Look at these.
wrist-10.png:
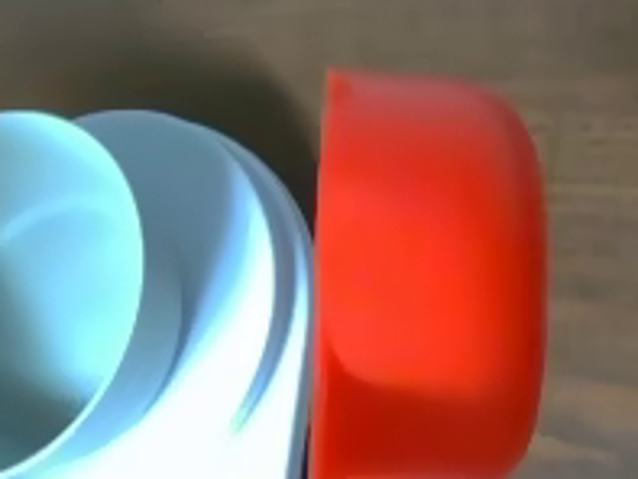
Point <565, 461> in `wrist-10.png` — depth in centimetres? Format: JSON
{"estimate_cm": 32.1}

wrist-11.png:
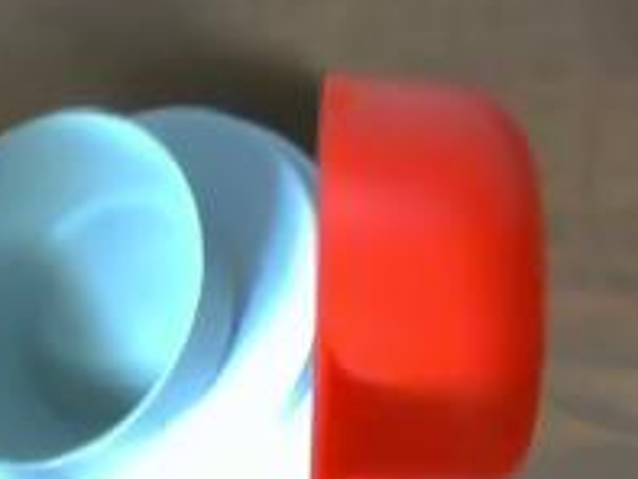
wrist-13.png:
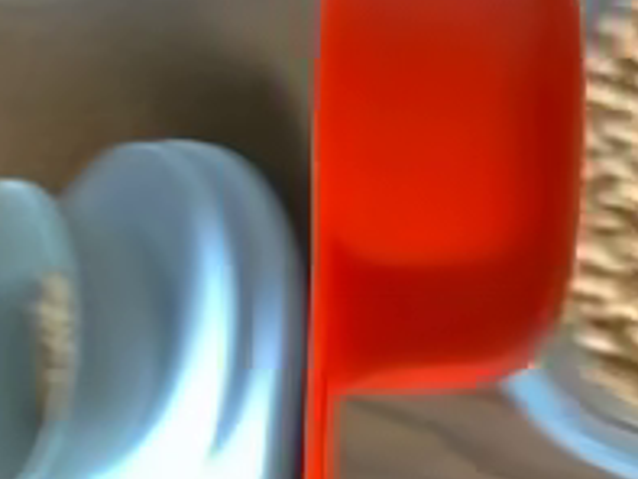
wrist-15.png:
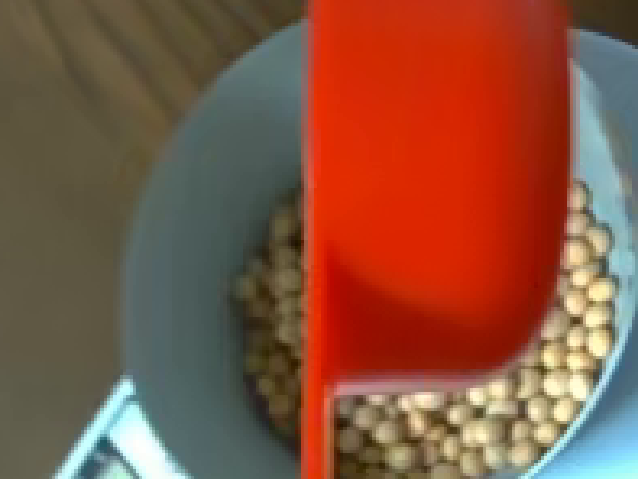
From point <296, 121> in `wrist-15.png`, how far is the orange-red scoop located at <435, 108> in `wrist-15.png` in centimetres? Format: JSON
{"estimate_cm": 16.5}

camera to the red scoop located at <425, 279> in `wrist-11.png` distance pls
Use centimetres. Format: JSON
{"estimate_cm": 9.9}

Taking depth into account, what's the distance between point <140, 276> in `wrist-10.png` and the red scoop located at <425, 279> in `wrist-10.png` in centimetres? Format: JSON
{"estimate_cm": 21.0}

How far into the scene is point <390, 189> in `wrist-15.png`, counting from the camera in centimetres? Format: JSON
{"estimate_cm": 9.6}

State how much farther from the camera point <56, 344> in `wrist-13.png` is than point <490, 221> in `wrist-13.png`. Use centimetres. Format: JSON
{"estimate_cm": 31.7}

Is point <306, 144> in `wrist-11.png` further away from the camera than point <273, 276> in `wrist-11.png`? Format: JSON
{"estimate": true}

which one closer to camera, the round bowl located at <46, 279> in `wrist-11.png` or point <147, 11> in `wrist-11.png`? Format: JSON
{"estimate": "round bowl located at <46, 279> in `wrist-11.png`"}

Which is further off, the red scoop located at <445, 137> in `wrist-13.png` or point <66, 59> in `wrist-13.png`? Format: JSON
{"estimate": "point <66, 59> in `wrist-13.png`"}

